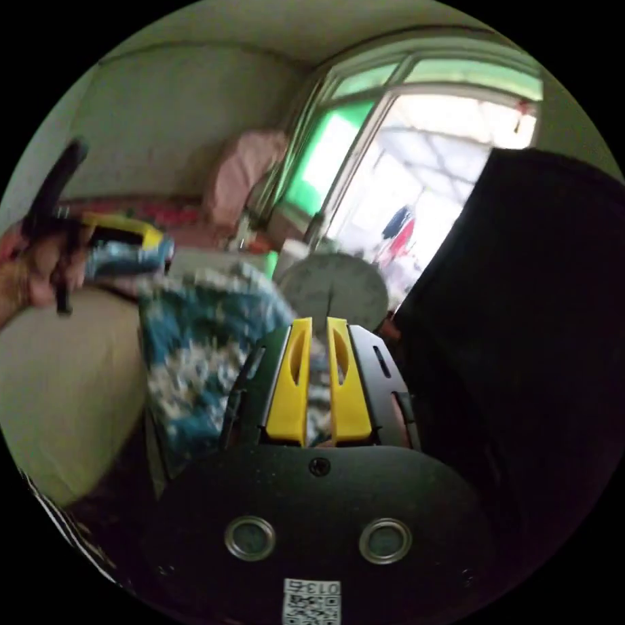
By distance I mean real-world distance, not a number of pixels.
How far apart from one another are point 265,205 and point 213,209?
0.572 meters

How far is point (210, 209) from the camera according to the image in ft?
5.274

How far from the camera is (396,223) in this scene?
266.4 cm

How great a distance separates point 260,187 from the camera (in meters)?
1.734

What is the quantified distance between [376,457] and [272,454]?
0.031 m

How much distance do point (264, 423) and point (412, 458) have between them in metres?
0.051

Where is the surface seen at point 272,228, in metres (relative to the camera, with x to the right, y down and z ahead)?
(-0.434, -0.908, 1.921)

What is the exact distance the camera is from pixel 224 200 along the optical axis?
1617 millimetres

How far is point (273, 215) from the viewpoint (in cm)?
191.5

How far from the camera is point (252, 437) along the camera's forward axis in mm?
55

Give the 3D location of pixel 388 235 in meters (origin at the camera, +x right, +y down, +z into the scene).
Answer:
(1.223, -1.252, 2.802)

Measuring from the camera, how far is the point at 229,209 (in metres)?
1.710

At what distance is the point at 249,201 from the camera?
1823 mm

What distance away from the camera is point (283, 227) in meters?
1.774

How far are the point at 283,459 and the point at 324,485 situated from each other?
0.045 feet

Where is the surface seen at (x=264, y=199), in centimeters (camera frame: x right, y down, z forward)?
(-52.8, -123.3, 183.4)
